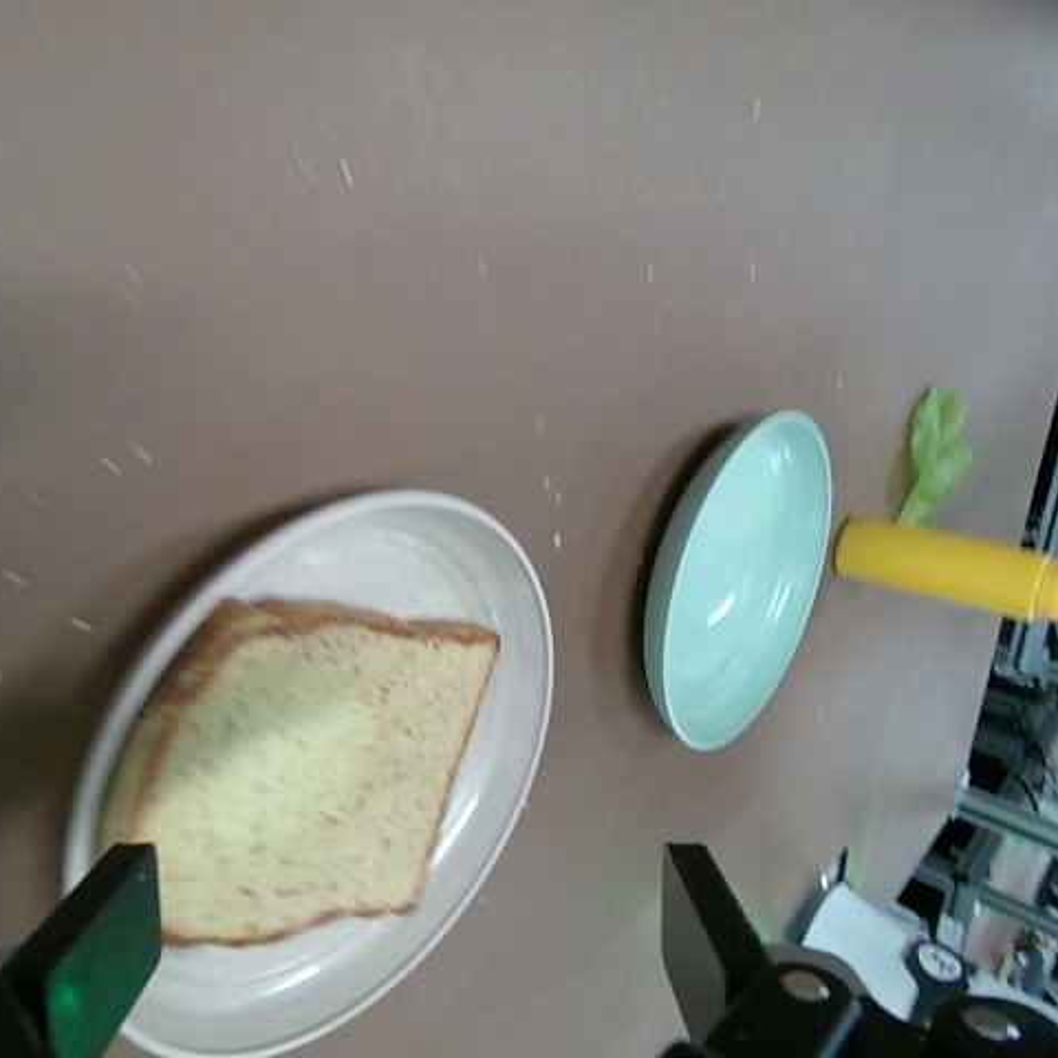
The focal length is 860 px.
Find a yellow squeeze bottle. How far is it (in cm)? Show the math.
Position in the image: (1012, 583)
Edge pixels: (972, 606), (985, 543)
Size in pixels = √((985 - 972)² + (606 - 543)²) = 64 px
Actual size ≈ 4.7 cm
Distance = focal length × actual size / size in pixels = 860 × 4.7 / 64 = 63.2 cm
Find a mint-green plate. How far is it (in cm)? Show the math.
Position in the image: (737, 571)
Edge pixels: (681, 739), (791, 410)
Size in pixels = √((791 - 681)² + (739 - 410)²) = 347 px
Actual size ≈ 19.6 cm
Distance = focal length × actual size / size in pixels = 860 × 19.6 / 347 = 48.6 cm
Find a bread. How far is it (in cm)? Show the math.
Position in the image: (292, 759)
Edge pixels: (233, 944), (338, 607)
Size in pixels = √((338 - 233)² + (944 - 607)²) = 353 px
Actual size ≈ 11.5 cm
Distance = focal length × actual size / size in pixels = 860 × 11.5 / 353 = 28.0 cm
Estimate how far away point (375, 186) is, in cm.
26.8
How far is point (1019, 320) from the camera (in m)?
0.922
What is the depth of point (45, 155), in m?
0.198
